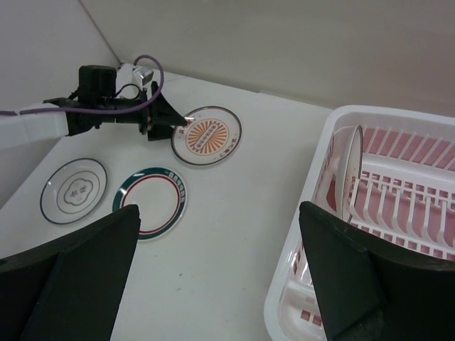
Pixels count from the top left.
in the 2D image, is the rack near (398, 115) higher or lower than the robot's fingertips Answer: The rack near (398, 115) is higher in the 2D image.
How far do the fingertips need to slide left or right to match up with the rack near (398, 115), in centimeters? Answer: Should be 29.2 centimeters to the right.
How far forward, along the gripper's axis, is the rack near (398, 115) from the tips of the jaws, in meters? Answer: Approximately 0.292 meters.
